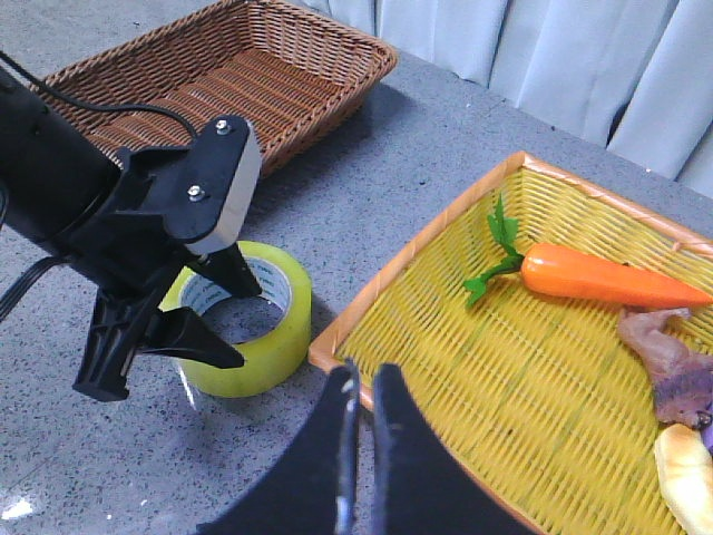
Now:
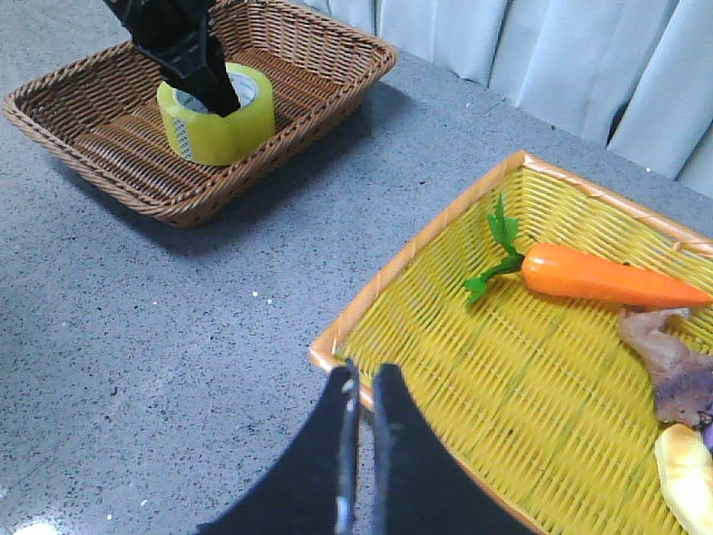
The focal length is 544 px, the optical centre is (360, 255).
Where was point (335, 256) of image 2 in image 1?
[335, 257]
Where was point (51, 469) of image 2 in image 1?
[51, 469]
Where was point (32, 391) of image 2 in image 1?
[32, 392]
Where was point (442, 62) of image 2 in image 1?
[442, 63]
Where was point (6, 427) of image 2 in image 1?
[6, 427]
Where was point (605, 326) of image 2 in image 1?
[605, 326]
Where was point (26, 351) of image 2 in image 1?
[26, 351]
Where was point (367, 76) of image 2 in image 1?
[367, 77]
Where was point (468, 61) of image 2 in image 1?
[468, 62]
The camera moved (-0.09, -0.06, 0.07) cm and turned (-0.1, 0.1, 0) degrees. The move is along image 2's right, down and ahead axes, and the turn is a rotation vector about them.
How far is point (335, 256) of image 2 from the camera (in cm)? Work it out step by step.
Match in image 1: (335, 257)
Lens distortion: small
Without the rotation = (335, 257) rotated by (0.1, -0.1, 0) degrees = (334, 256)
Disparity in x = 334 - 335 = -1 px, too small to triangulate
Estimated depth: about 48.9 cm
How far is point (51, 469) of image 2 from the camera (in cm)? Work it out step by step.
Match in image 1: (51, 469)
Lens distortion: small
Without the rotation = (51, 469) rotated by (0.1, -0.1, 0) degrees = (50, 468)
Disparity in x = 50 - 51 = -1 px, too small to triangulate
Estimated depth: about 35.6 cm
